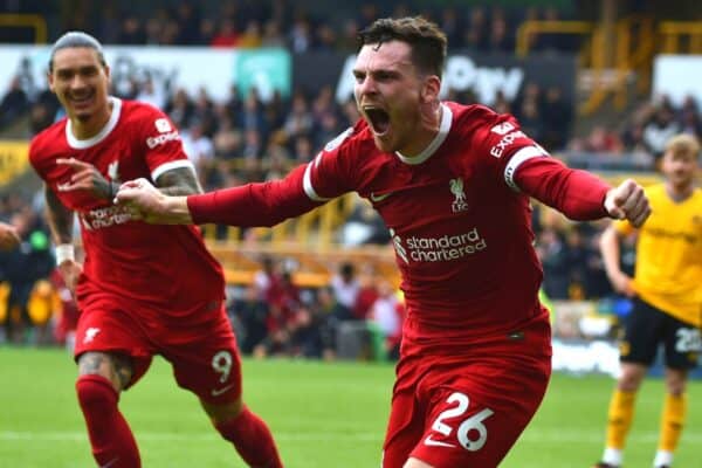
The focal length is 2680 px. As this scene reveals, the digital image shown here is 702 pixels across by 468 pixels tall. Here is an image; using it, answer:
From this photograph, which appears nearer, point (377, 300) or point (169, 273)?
point (169, 273)

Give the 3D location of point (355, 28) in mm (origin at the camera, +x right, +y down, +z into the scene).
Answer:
(90, -4498, 58718)

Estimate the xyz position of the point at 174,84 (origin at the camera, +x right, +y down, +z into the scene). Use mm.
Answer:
(-3595, -3045, 54723)

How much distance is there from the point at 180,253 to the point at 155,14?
51450 millimetres

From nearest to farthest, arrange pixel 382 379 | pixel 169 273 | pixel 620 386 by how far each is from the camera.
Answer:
pixel 169 273 < pixel 620 386 < pixel 382 379

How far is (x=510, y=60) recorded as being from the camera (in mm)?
51517

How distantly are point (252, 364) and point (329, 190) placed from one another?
992 inches

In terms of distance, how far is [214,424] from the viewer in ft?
48.3

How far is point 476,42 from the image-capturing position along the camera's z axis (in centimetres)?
5436

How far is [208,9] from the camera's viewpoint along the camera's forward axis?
65.0m

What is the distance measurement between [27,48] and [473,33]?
9446mm

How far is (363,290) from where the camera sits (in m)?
40.7

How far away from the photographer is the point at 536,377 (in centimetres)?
1108

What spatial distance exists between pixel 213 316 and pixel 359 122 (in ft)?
9.92

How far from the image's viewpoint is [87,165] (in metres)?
12.3

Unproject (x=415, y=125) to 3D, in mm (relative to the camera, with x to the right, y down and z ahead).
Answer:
(258, -430, 10652)

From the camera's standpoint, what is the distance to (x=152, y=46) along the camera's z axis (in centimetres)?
5646

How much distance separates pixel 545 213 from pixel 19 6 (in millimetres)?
23594

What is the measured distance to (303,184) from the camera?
11.1m

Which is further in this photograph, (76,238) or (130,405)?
(76,238)

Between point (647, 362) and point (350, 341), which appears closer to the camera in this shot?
point (647, 362)

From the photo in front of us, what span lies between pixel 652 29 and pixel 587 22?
1.44 m

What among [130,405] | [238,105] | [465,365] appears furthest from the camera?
[238,105]
